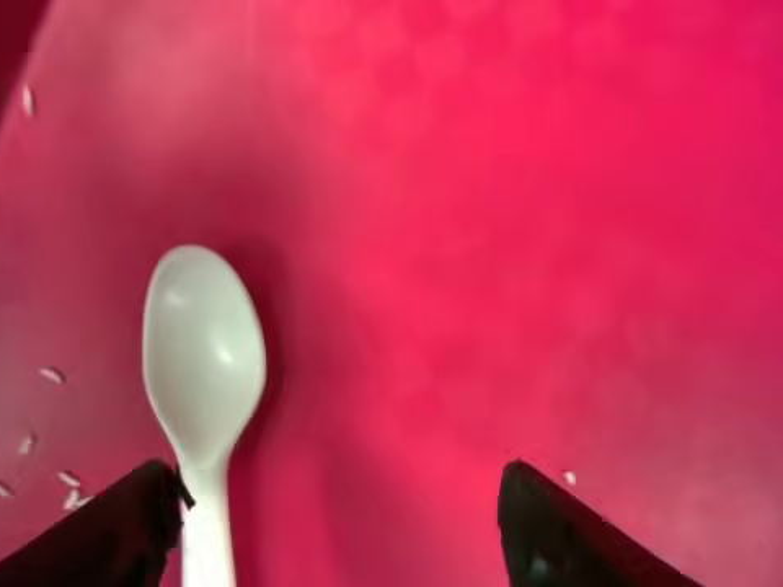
the spoon at <204, 343> left or right of hand:
Left.
gripper approach distance the spoon at <204, 343>:
5.2 centimetres.
